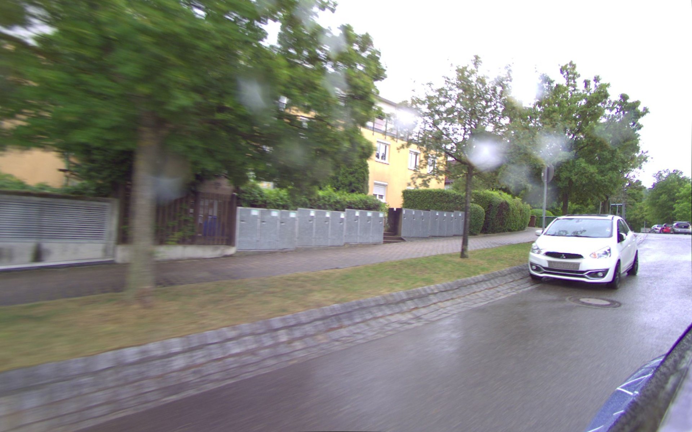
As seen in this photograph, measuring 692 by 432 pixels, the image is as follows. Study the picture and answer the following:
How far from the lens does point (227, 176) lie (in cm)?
630

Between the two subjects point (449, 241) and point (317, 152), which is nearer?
point (317, 152)

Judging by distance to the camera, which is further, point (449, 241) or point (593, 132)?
point (449, 241)

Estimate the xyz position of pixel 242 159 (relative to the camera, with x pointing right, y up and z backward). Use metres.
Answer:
(-1.39, 0.70, -5.02)

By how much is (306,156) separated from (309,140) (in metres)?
0.36

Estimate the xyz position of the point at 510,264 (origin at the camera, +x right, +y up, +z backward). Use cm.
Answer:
(415, -126, -881)

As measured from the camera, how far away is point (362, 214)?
1343cm

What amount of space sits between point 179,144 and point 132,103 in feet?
2.20

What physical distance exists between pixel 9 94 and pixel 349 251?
901 cm

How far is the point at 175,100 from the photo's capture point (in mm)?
3291

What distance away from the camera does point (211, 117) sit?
16.1 feet

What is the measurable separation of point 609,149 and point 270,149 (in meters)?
12.8

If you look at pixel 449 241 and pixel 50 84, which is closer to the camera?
pixel 50 84

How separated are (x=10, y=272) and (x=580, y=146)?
56.3 feet

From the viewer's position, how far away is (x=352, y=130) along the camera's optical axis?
5.88 metres

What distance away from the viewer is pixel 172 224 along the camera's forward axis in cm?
919

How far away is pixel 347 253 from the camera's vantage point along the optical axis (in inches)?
435

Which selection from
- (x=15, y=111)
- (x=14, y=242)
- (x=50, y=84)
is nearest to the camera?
(x=50, y=84)

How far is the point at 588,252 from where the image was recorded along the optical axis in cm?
720

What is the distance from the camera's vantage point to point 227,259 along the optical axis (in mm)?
9528

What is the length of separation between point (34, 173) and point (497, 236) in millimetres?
19471

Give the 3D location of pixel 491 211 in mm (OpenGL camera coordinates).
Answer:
(8578, 44, -20507)

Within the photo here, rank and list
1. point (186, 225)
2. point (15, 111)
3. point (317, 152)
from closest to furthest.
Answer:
point (15, 111) → point (317, 152) → point (186, 225)
